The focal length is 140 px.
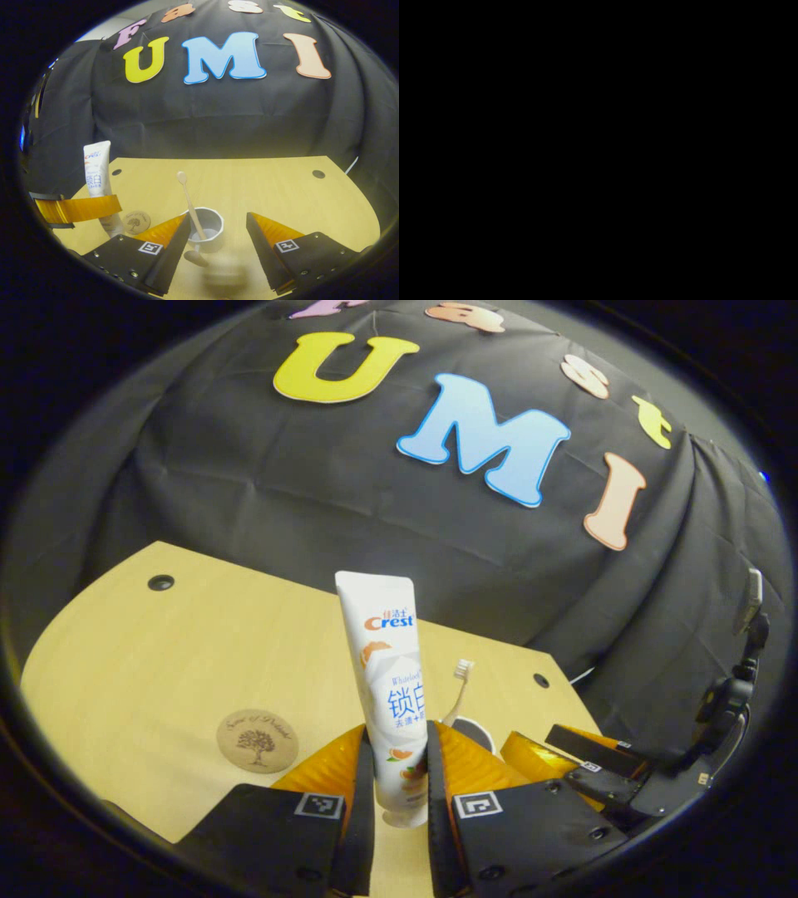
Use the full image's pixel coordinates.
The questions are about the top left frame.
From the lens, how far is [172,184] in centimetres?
43.7

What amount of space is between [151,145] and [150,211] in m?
0.463

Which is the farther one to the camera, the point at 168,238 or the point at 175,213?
the point at 175,213

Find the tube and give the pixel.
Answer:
(99,178)

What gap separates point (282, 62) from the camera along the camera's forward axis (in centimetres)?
36.2

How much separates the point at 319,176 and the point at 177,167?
0.550 metres

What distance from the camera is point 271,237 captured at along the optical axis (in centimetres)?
7.5

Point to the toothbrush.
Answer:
(189, 204)

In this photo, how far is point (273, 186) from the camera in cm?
34.6

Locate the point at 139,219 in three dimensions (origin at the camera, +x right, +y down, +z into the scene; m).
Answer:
(-0.175, 0.212, 0.296)

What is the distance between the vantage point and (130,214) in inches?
12.39

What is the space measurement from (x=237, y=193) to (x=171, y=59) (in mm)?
711

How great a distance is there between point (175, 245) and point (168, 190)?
335 mm

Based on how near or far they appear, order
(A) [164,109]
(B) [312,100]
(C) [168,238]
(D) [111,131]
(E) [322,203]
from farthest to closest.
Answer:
(D) [111,131] → (A) [164,109] → (B) [312,100] → (E) [322,203] → (C) [168,238]

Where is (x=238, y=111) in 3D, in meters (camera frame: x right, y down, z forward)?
(0.157, -0.183, 0.519)

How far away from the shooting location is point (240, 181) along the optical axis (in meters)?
0.400

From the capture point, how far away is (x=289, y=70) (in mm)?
365

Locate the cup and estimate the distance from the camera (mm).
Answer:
[208,232], 237 mm

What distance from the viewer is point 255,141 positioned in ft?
1.774

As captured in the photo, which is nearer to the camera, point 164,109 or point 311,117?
point 311,117

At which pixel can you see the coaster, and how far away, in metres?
(137,222), 0.286 metres
